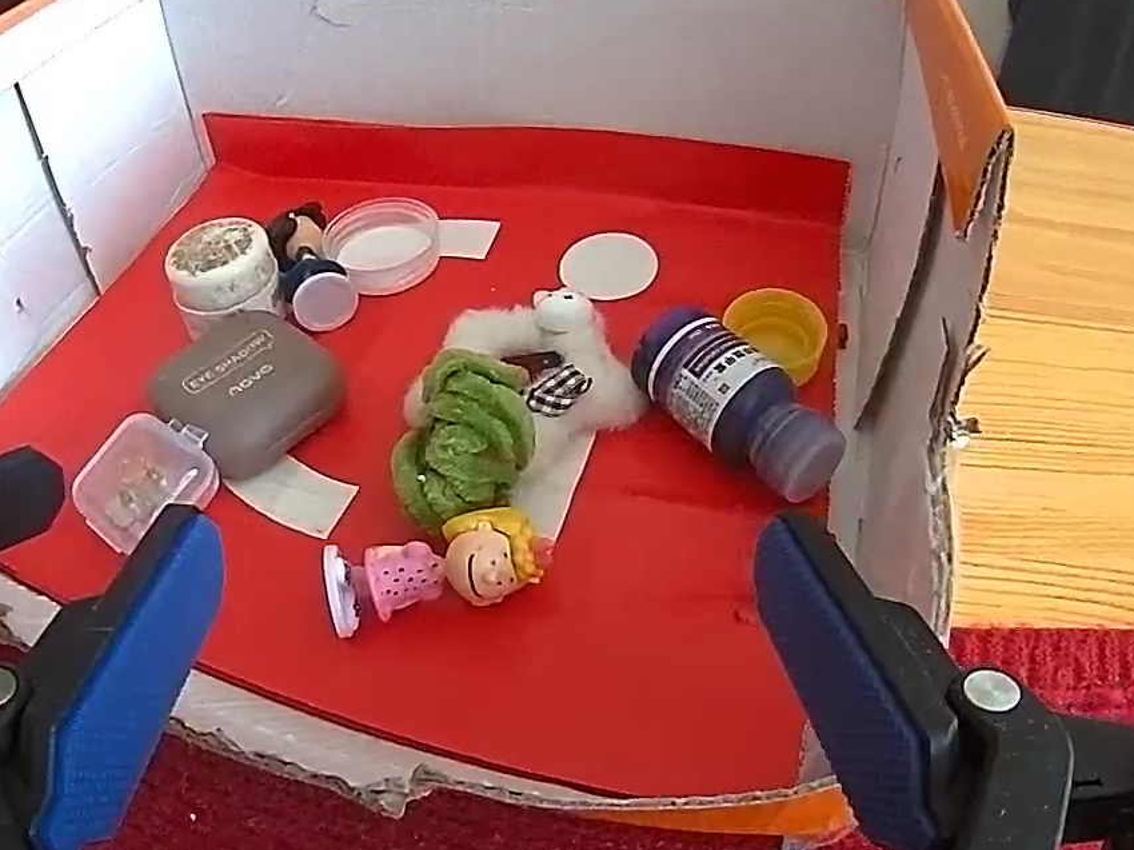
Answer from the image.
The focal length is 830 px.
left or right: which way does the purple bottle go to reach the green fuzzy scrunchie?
Left
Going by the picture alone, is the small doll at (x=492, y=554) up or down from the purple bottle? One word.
Down
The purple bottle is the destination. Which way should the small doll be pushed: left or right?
Right
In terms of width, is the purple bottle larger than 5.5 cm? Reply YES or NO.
NO
